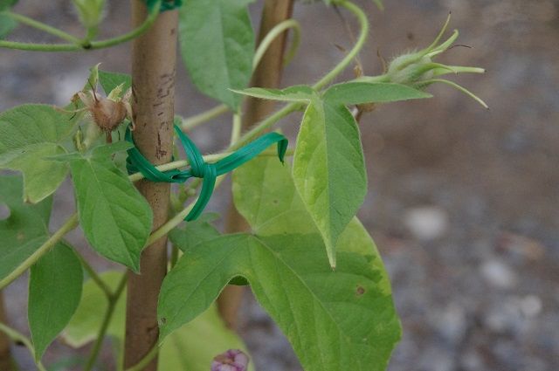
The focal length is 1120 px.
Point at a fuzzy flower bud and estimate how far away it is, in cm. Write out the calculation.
Position in the image: (426, 67)
Edge pixels: (357, 79), (482, 68)
Span in the image = sqrt((482 - 357)^2 + (79 - 68)^2) = 125 px
Real span: about 3.5 cm
Depth = focal length * real span / span in the image = 1120 * 3.5 / 125 = 31.4 cm
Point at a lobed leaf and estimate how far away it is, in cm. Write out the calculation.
Position in the image: (110, 207)
Edge pixels: (89, 154), (136, 271)
Span in the image = sqrt((136 - 89)^2 + (271 - 154)^2) = 126 px
Real span: about 3.3 cm
Depth = focal length * real span / span in the image = 1120 * 3.3 / 126 = 29.3 cm
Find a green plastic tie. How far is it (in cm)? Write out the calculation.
Position in the image: (202, 165)
Edge pixels: (128, 172), (284, 153)
Span in the image = sqrt((284 - 128)^2 + (172 - 153)^2) = 157 px
Real span: about 4.4 cm
Depth = focal length * real span / span in the image = 1120 * 4.4 / 157 = 31.4 cm
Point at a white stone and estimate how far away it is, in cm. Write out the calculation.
Position in the image: (426, 222)
Edge pixels: (403, 220), (447, 224)
Span in the image = sqrt((447 - 403)^2 + (224 - 220)^2) = 44 px
Real span: about 3.3 cm
Depth = focal length * real span / span in the image = 1120 * 3.3 / 44 = 84.0 cm
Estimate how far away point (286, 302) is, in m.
0.334
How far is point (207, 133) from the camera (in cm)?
90.6
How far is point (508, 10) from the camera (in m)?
1.181
